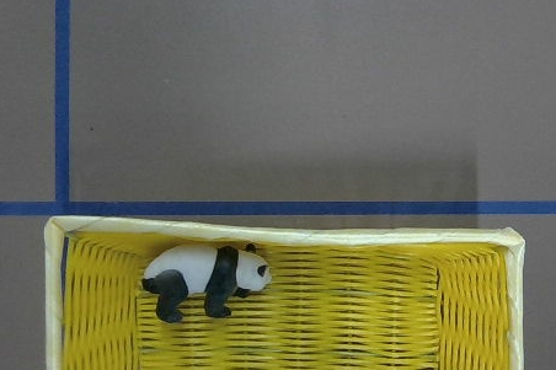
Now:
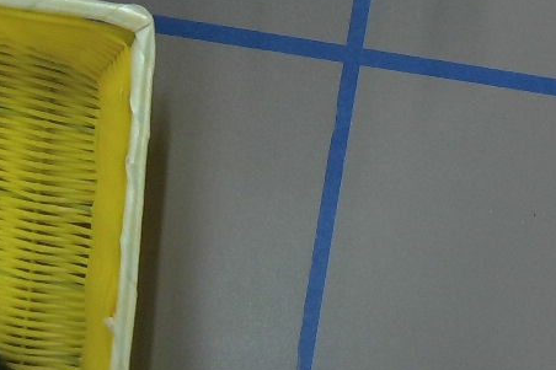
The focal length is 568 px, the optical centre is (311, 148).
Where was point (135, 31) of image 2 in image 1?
[512, 246]
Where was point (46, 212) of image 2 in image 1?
[399, 364]
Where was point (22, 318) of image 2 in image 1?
out of view
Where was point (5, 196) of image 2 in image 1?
[366, 356]
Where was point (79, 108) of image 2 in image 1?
[418, 284]
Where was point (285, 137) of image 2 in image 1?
out of view
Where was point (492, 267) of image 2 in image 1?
out of view
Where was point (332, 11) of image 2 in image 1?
out of view
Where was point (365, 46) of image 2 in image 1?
out of view
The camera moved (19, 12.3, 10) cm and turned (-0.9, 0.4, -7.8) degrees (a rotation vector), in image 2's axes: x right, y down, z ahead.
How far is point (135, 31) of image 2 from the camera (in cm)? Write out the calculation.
In image 1: (512, 246)
Lens distortion: small
With the camera's turn undone = (512, 246) rotated by (0.9, -0.4, 7.8) degrees = (493, 263)
Disparity in x = 493 - 135 = 358 px
Pixels from centre = 493 - 311 = 182 px
Depth = (focal length · move right - pixels from centre · move ahead) / disparity = (568 · 19 - 182 · 10) / 358 = (10792 - 1820) / 358 = 8972 / 358 = 25.1 cm
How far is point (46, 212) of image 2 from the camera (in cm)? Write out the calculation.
In image 1: (399, 364)
Lens distortion: small
With the camera's turn undone = (399, 364) rotated by (0.9, -0.4, 7.8) degrees = (365, 363)
Disparity in x = 365 - 46 = 319 px
Pixels from centre = 365 - 311 = 54 px
Depth = (focal length · move right - pixels from centre · move ahead) / disparity = (568 · 19 - 54 · 10) / 319 = (10792 - 540) / 319 = 10252 / 319 = 32.1 cm
